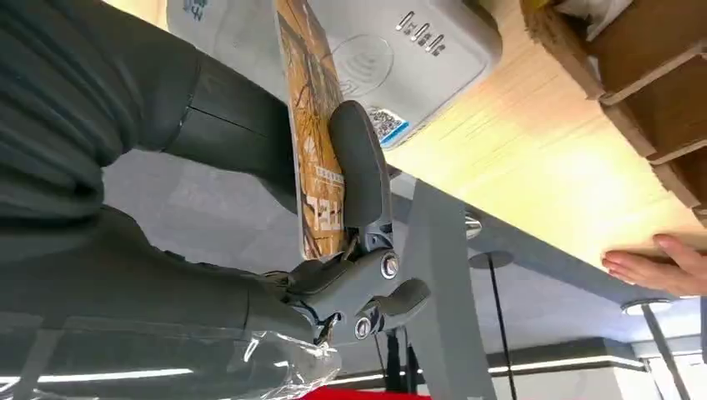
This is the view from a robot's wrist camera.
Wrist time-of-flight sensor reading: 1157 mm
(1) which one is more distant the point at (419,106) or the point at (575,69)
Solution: the point at (419,106)
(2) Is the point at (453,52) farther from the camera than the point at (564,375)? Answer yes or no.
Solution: no
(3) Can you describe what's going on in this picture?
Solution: A dark robotic gripper is holding a thin card with a golden-brown picture on it, next to a pale grey device on a light wooden surface. A person's hand rests on the surface at the right, near a brown divided box. The view is tilted, with a ceiling and lights visible in the background.
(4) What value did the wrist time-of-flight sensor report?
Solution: The wrist time-of-flight sensor reported 1157 mm.
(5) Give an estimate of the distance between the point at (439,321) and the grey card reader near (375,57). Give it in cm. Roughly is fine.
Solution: 112 centimeters
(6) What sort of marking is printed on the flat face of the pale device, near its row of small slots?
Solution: There is a round emblem with curved, wave-like lines.
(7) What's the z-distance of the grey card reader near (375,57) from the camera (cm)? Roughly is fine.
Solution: 15 centimeters
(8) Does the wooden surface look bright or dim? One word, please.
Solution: Bright
